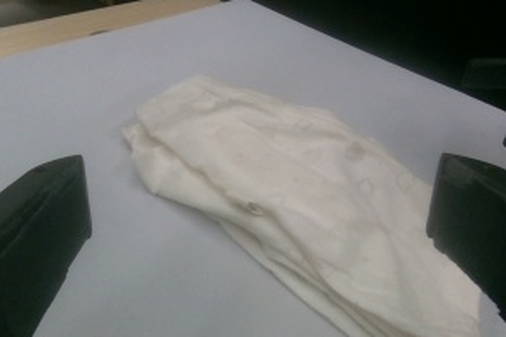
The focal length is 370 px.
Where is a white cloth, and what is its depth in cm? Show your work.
Location: (253, 159)
Opposite edges: (163, 92), (477, 324)
Size in pixels = sqrt((477 - 163)^2 + (324 - 92)^2) = 390 px
True size ≈ 26.3 cm
Depth = focal length * true size / size in pixels = 370 * 26.3 / 390 = 25.0 cm
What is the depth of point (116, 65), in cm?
37.3
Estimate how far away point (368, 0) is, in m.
0.641
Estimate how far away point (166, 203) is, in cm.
25.2
